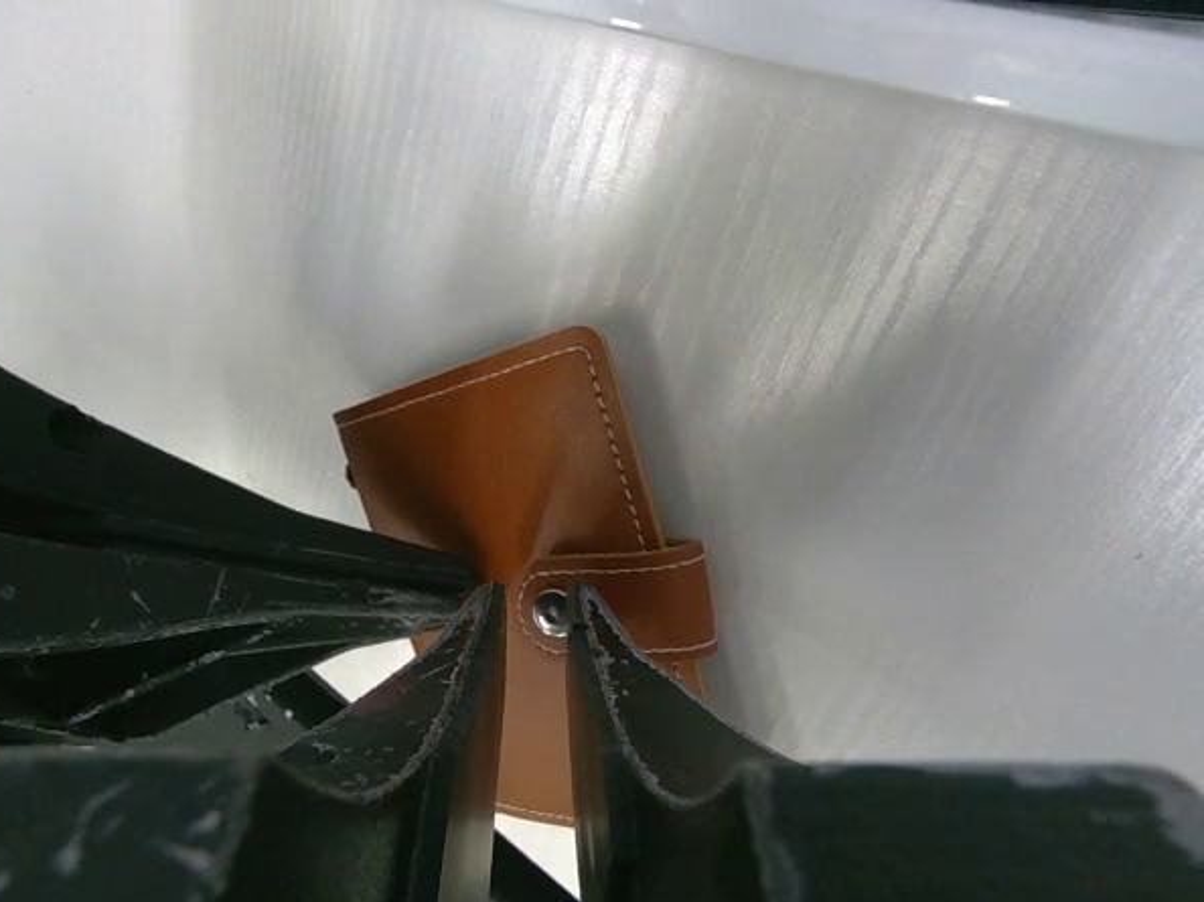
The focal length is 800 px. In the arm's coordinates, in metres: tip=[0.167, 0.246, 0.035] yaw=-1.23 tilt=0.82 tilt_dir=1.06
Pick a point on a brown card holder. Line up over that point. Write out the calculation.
Brown card holder: pixel (499, 461)
Where the gripper would land: (576, 576)
Gap right in the image ≈ -0.019 m
Gap up in the image ≈ 0.021 m
Image right, in the arm's axes = (cos(yaw), sin(yaw)) = (cos(-1.23), sin(-1.23)) = (0.334, -0.942)
Image up, in the arm's axes = (-sin(yaw), cos(yaw)) = (0.942, 0.334)
Move = gap right * image right + gap up * image up = -0.019 * (0.334, -0.942) + 0.021 * (0.942, 0.334) = (0.013, 0.025) m
New position = tip + move = (0.167, 0.246) + (0.013, 0.025) = (0.180, 0.271) m
Length of the move = sqrt(0.013^2 + 0.025^2) = 0.028 m
Lined up before the move (within 0.02 m)? 0.028 >= 0.02, so no
